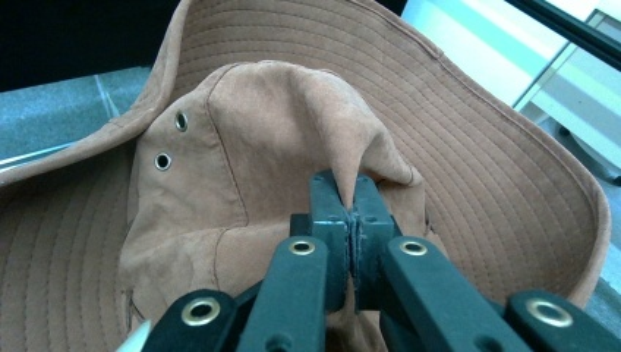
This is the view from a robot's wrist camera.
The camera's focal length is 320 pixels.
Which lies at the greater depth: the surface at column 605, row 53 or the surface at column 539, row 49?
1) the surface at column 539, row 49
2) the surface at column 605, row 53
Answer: 1
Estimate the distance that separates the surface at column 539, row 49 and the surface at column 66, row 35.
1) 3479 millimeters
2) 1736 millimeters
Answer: 2
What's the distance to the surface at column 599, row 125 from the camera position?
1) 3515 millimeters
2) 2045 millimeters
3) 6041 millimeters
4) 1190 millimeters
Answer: 4
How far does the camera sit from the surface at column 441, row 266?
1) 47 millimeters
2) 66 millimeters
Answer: 2
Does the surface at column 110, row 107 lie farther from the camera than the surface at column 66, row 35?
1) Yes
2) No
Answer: 1
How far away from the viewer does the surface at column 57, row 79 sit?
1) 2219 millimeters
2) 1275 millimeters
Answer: 2
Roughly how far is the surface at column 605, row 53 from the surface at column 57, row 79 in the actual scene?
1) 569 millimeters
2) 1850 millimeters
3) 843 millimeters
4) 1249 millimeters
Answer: 2
